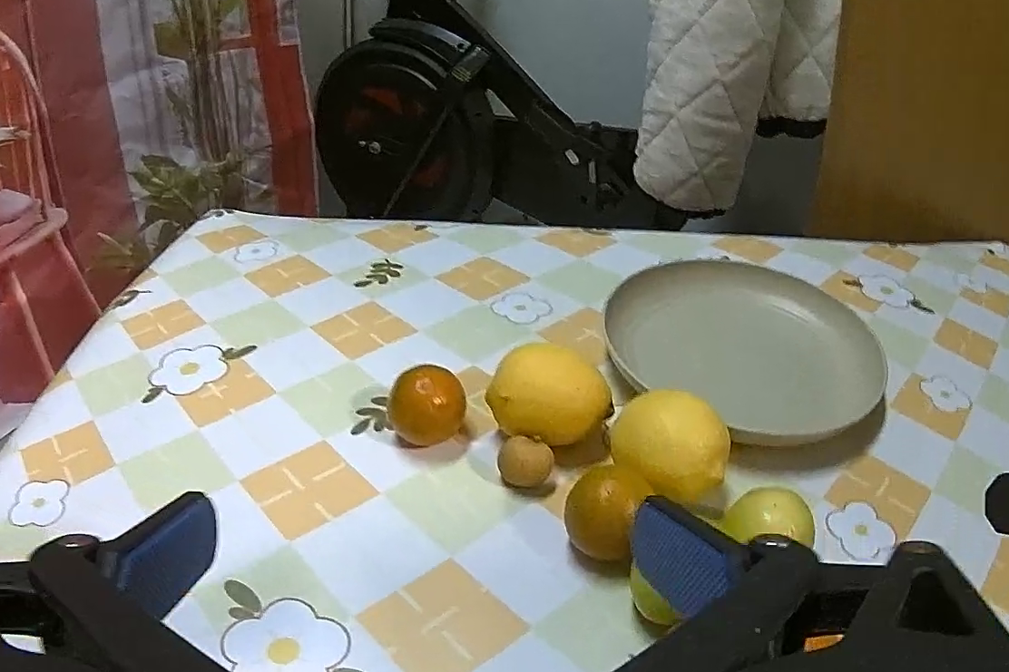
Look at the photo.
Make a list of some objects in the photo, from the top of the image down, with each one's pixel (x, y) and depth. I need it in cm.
beige round plate: [783, 361], 40.8 cm
yellow lemon: [548, 393], 34.0 cm
orange fruit: [426, 406], 35.4 cm
yellow lemon: [675, 440], 29.9 cm
orange fruit: [601, 508], 28.3 cm
green apple: [761, 511], 26.7 cm
green apple: [651, 607], 25.2 cm

